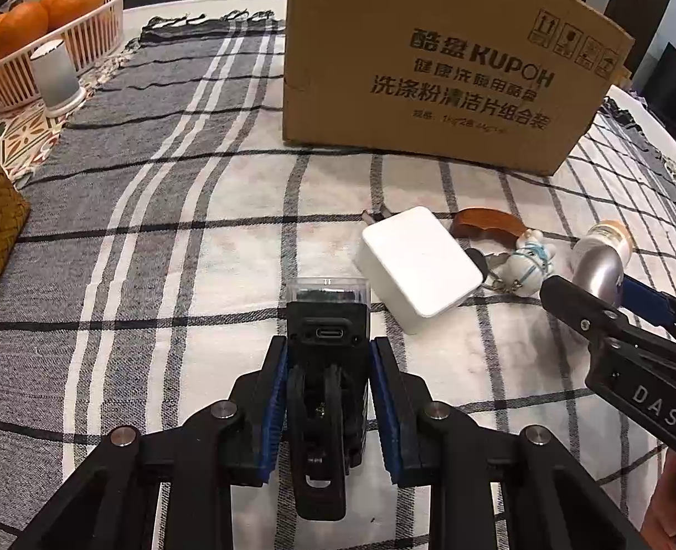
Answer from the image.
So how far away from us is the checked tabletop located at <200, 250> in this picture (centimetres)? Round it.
Approx. 17 centimetres

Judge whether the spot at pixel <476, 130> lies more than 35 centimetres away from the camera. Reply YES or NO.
NO

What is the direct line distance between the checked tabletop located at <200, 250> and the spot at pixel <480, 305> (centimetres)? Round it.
Approx. 16 centimetres

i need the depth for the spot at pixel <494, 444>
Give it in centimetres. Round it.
Approx. 7 centimetres

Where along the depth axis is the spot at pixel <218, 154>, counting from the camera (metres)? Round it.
Approx. 0.21 metres

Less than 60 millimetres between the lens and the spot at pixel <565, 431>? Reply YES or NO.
NO

